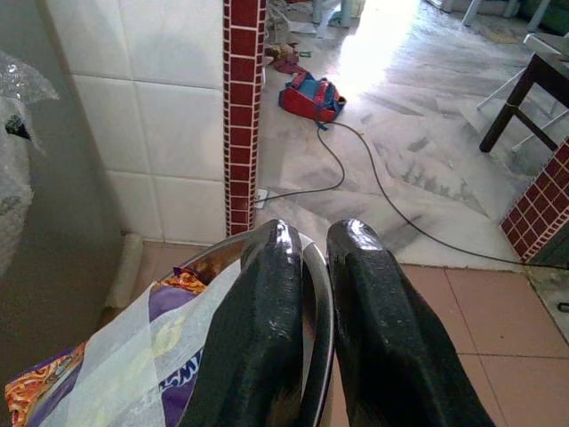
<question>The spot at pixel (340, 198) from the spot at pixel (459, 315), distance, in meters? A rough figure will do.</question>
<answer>Roughly 0.50 m</answer>
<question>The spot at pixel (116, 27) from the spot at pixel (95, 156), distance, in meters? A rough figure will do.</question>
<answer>Roughly 0.28 m</answer>
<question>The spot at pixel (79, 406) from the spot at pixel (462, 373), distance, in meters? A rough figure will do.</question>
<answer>Roughly 0.14 m</answer>
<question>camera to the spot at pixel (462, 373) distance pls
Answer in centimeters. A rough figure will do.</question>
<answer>Roughly 6 cm</answer>
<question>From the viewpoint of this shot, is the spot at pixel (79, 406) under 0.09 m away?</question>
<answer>No</answer>
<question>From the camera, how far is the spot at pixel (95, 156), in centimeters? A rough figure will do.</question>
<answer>Roughly 78 cm</answer>
